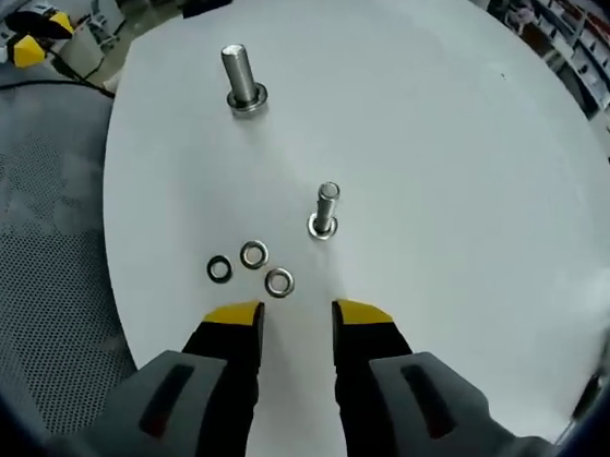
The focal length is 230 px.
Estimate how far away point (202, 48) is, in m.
0.267
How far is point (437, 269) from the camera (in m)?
0.135
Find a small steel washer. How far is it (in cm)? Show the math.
Location: (254, 244)
Endpoints: (254, 240), (254, 268)
Size in the image = 268 - 240 = 28 px
Real size ≈ 1.9 cm
Depth = focal length · real size / size in the image = 230 · 1.9 / 28 = 15.6 cm
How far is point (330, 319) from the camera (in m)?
0.131
